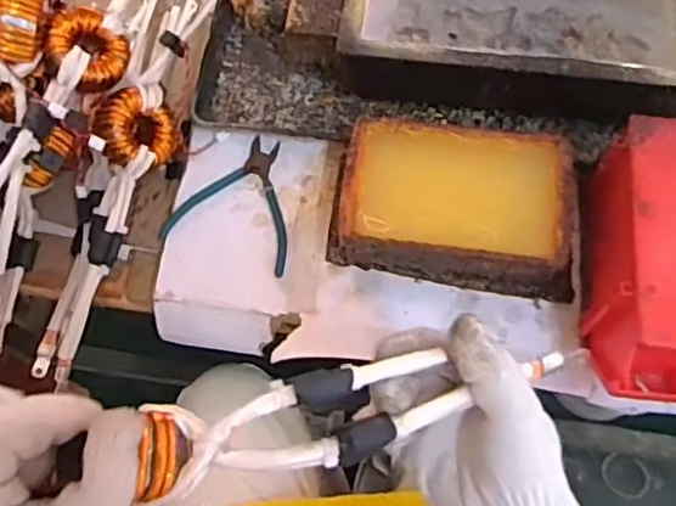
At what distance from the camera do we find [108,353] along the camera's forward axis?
117.5 cm

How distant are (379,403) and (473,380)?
0.164 ft

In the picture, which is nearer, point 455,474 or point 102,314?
point 455,474

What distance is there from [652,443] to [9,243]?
3.808 feet

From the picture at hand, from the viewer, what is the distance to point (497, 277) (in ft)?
2.108

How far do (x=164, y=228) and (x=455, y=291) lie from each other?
29.2cm

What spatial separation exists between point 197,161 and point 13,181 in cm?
17.7

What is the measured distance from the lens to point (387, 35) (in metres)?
0.678

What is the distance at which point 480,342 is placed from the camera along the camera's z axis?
1.183ft

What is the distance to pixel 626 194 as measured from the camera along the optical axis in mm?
576

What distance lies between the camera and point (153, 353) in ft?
3.928

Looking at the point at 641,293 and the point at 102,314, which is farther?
the point at 102,314

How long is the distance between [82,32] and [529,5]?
434mm

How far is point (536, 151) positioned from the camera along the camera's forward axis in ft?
2.090

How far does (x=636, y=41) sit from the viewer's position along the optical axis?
0.661m

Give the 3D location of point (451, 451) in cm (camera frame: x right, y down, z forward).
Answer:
(6.4, 11.1, 39.0)

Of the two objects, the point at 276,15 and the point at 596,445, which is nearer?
the point at 276,15

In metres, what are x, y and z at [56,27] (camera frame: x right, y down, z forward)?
(-0.264, -0.212, 0.655)

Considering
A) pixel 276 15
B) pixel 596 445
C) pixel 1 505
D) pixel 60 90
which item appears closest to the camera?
pixel 1 505

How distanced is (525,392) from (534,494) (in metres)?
0.052

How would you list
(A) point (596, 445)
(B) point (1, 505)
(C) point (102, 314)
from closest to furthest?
(B) point (1, 505) → (C) point (102, 314) → (A) point (596, 445)

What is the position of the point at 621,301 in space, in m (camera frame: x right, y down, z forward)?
(0.220, 0.037, 0.542)

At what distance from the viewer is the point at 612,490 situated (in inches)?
54.71
